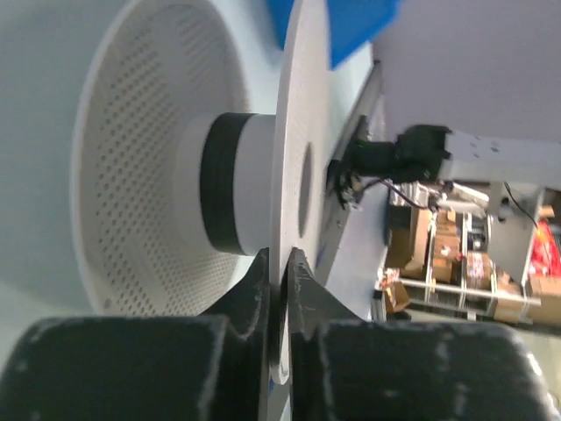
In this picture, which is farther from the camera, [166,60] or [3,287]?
[166,60]

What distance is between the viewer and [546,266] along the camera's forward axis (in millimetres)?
3428

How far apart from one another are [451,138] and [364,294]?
43.9 cm

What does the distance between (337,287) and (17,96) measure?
517 millimetres

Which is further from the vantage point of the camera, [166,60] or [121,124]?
[166,60]

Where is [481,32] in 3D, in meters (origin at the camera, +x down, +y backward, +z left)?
(-0.358, -0.670, -0.391)

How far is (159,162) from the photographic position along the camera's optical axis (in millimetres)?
185

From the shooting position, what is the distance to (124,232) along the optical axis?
16.8 centimetres

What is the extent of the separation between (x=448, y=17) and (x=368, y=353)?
32.22 inches

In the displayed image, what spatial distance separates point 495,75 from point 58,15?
81.7cm

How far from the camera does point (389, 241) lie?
3.638 feet

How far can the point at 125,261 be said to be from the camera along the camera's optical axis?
0.17m

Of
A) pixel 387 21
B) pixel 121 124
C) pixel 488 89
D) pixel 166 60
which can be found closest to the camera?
pixel 121 124

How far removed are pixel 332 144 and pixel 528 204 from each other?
2.644ft

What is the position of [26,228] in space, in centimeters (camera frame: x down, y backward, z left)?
(0.6, -14.1, 10.7)

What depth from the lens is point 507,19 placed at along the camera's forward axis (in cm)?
64.3

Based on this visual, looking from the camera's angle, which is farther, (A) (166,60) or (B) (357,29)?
(B) (357,29)

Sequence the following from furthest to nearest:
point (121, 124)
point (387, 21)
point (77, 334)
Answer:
point (387, 21)
point (121, 124)
point (77, 334)

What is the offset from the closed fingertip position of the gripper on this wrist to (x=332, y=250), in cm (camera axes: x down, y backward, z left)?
(4.0, -38.2, -7.8)

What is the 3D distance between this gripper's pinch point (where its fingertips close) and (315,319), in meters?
0.08

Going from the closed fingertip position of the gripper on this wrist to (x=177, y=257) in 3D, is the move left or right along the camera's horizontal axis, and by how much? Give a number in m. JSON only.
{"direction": "left", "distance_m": 0.062}

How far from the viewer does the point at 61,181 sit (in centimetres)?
15.2

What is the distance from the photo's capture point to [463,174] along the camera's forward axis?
51.9 cm

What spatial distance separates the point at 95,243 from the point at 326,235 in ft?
1.23

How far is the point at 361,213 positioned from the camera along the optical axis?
710mm

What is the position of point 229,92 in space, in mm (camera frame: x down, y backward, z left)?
(-86, -244, 39)

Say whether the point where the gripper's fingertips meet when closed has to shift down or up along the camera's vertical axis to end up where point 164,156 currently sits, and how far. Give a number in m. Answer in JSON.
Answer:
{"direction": "up", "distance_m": 0.049}
